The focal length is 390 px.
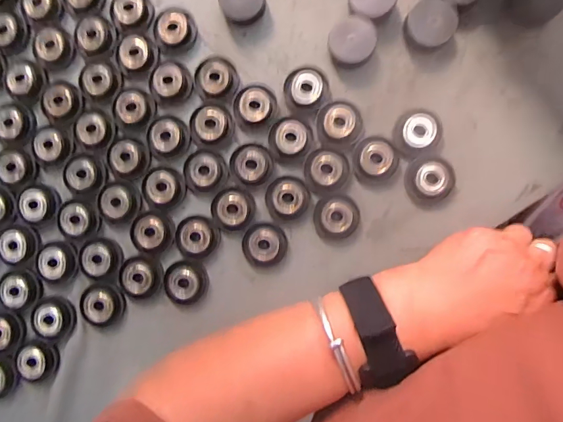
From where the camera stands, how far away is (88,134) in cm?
28.1

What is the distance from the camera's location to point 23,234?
0.945 feet

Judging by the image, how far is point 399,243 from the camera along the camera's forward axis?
0.928ft

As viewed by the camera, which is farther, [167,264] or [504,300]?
[167,264]

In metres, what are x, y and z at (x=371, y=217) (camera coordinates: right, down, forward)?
(0.064, 0.004, 0.284)

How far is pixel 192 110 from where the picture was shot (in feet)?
0.92

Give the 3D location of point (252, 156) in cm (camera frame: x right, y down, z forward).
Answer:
(-2.1, -4.0, 27.5)

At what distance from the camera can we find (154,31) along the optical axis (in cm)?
27.7

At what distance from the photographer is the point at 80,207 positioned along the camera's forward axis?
0.937 feet

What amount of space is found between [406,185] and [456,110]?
2.49 inches

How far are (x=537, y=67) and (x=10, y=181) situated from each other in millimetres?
389

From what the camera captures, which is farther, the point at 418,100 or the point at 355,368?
the point at 418,100

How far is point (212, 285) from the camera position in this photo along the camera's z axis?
0.29 meters

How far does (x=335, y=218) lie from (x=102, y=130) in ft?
0.60

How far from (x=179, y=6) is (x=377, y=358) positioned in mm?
278

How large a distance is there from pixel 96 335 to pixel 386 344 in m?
0.21

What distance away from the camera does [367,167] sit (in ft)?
0.90

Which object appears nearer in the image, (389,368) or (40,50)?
(389,368)

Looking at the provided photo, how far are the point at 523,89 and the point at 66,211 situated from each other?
0.34 m

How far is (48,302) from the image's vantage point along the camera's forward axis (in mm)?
294

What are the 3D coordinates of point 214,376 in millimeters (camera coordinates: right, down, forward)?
(-40, 98, 240)
